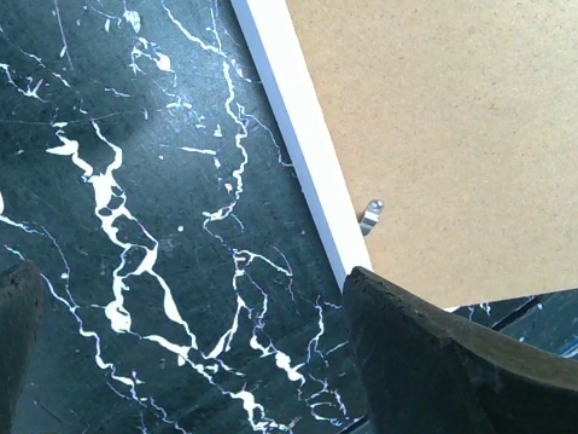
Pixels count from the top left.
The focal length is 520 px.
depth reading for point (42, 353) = 25 centimetres.
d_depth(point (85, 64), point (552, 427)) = 14 centimetres.
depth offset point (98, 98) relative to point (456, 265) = -9 centimetres.
